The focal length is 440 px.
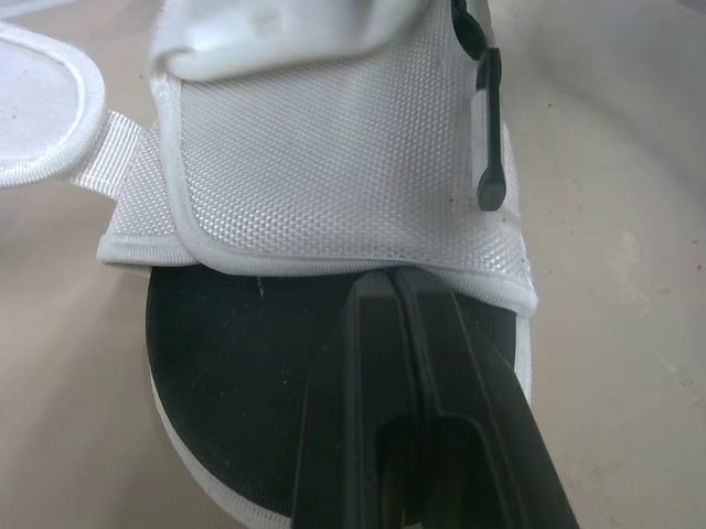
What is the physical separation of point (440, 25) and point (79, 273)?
155 millimetres

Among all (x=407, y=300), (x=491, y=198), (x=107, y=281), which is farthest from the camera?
(x=107, y=281)

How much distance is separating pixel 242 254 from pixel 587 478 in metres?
0.088

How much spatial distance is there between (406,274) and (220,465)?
0.189 ft

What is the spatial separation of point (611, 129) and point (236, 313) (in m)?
0.155

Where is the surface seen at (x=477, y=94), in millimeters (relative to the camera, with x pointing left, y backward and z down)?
(-27, -97, -38)

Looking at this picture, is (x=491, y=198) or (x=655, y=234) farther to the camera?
(x=655, y=234)

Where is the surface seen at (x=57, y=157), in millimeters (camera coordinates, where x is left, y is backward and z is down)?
(78, -113, -29)

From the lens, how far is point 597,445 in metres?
0.093

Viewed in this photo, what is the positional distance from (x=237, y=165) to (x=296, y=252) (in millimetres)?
34

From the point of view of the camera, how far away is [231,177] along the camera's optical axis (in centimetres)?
11.3

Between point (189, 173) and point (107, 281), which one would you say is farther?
point (107, 281)

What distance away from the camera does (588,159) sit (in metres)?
0.156

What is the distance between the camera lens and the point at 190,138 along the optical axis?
12.3 cm

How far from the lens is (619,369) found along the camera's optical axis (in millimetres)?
103

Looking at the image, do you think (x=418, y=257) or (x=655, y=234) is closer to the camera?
(x=418, y=257)

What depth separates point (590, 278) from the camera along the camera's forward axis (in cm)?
12.1

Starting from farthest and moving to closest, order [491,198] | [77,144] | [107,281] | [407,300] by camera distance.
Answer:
[107,281], [77,144], [491,198], [407,300]

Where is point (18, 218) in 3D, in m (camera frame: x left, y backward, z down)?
(0.154, -0.197, -0.021)

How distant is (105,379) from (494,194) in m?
0.120

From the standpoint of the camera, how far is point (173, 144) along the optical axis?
122 mm

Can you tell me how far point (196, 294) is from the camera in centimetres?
11.1

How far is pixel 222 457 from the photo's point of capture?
0.092 m
